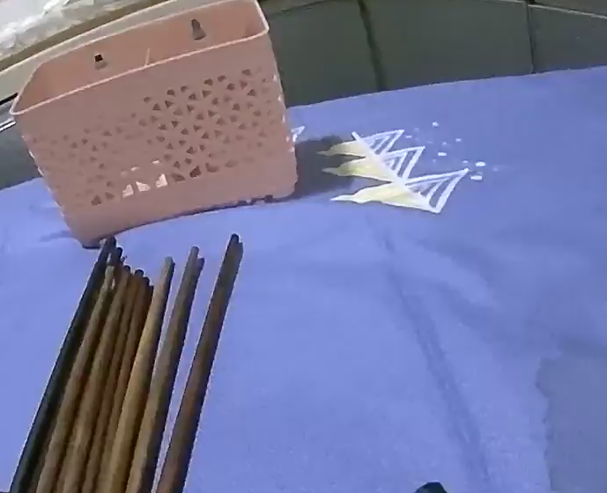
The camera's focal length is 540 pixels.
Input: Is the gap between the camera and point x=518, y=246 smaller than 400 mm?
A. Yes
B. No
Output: A. Yes
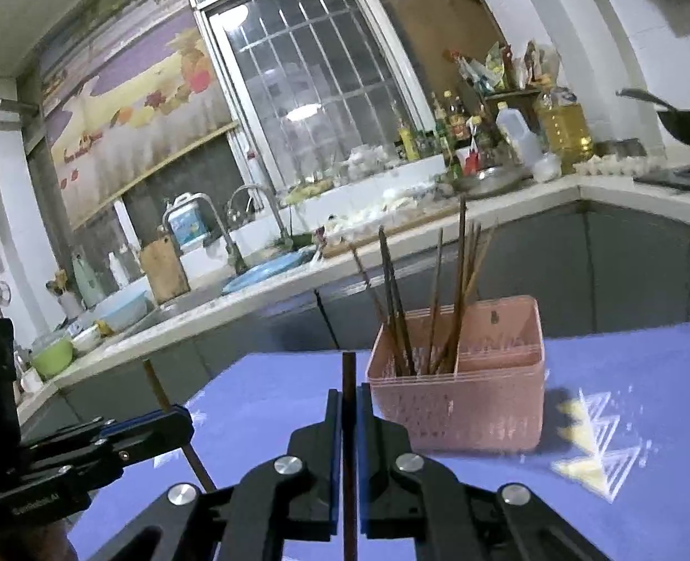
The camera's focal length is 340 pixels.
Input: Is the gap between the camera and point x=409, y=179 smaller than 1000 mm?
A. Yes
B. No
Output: B. No
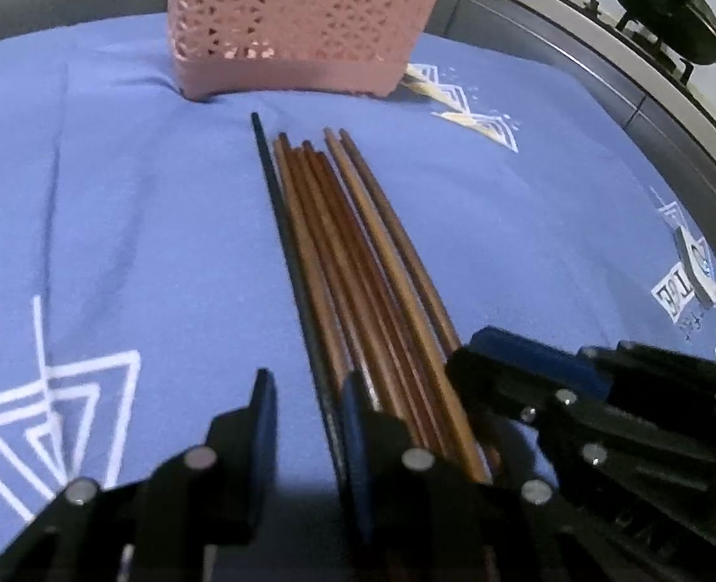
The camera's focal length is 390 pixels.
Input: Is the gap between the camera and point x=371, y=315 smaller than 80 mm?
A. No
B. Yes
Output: A. No
